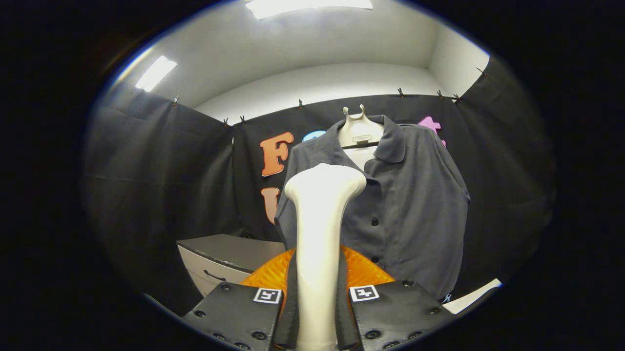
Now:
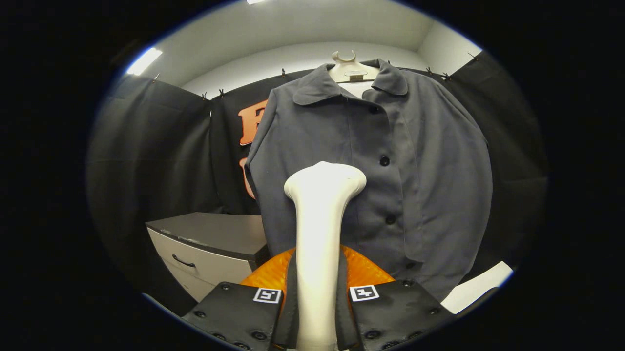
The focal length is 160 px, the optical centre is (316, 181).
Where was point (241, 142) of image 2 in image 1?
[263, 173]
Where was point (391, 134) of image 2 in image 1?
[382, 201]
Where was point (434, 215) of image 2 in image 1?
[409, 259]
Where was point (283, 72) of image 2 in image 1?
[300, 103]
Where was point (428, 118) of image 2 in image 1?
[417, 183]
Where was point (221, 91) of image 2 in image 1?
[242, 118]
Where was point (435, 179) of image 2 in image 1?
[413, 234]
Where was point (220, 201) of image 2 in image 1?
[241, 223]
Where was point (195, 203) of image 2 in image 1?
[218, 224]
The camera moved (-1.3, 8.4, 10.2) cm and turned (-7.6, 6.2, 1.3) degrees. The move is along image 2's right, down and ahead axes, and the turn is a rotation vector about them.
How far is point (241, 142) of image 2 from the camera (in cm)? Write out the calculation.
Same point in image 1: (263, 173)
Lens distortion: too large to triangulate
Depth ≈ 92.1 cm
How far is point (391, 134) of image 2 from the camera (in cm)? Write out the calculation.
Same point in image 1: (382, 201)
Lens distortion: too large to triangulate
Depth ≈ 21.3 cm
